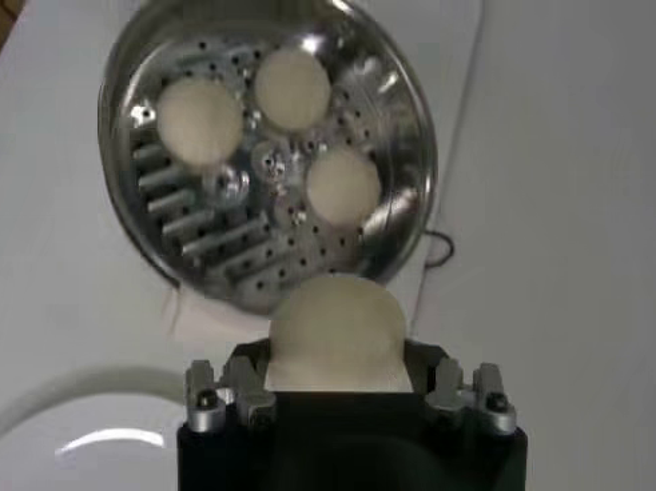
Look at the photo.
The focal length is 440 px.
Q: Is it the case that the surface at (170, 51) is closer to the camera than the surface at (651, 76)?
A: Yes
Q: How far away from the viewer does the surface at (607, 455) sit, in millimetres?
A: 753
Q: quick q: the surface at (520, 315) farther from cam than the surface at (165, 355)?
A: Yes
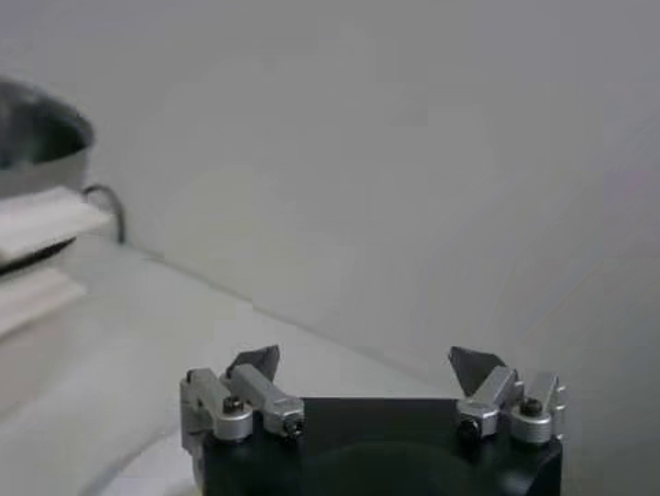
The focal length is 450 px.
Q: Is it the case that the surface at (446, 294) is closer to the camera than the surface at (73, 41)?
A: Yes
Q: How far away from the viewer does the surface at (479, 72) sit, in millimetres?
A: 446
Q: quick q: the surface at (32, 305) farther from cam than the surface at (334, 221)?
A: No
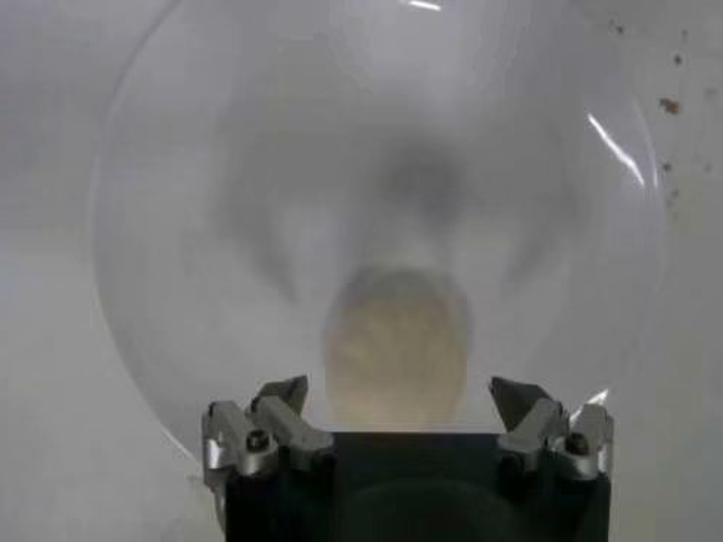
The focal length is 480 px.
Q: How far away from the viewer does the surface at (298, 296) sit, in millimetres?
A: 278
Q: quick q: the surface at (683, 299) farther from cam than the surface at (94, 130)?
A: Yes
